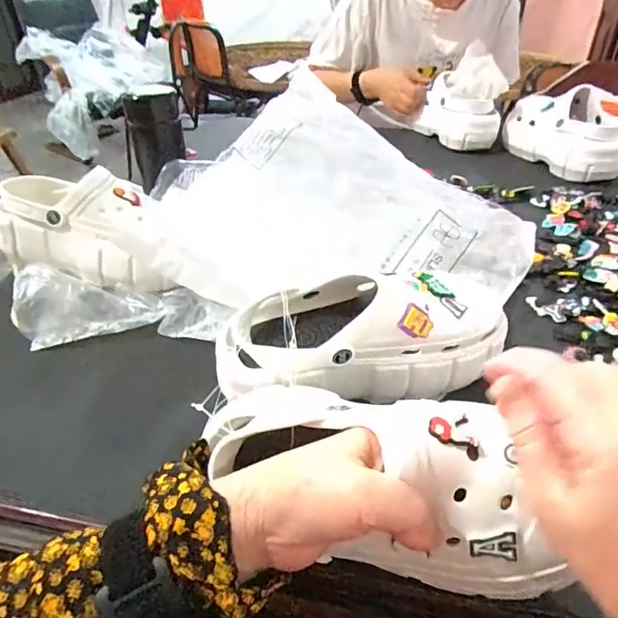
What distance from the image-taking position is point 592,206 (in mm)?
737

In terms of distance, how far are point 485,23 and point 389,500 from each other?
1255 millimetres

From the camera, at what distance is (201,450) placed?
11.59 inches

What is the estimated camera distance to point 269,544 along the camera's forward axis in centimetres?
23.5

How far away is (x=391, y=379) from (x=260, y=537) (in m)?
0.203

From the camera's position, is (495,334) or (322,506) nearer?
(322,506)

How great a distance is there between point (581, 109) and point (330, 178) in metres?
0.610

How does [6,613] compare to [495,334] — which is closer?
[6,613]

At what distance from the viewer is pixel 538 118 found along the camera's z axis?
88.7 cm

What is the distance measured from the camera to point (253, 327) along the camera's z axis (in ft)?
1.352

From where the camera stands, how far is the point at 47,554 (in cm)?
23.2

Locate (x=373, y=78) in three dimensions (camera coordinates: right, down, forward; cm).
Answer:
(14.3, -50.8, 105.9)

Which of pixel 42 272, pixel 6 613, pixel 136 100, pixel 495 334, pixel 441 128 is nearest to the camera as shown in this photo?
pixel 6 613

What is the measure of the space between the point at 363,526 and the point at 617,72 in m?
1.974

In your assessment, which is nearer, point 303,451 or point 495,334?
point 303,451

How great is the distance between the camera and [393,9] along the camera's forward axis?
108.3 cm

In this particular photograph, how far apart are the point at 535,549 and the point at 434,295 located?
0.203 metres

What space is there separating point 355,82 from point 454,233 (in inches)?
27.77

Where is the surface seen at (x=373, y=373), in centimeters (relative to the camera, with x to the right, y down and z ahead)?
(5.4, 5.4, 39.9)

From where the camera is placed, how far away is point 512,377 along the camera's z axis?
0.223m

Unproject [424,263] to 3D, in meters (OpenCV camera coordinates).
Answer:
(0.126, -0.050, 0.524)

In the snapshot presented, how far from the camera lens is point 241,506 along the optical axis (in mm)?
234

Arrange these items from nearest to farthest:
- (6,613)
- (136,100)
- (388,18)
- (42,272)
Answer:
(6,613) < (42,272) < (136,100) < (388,18)
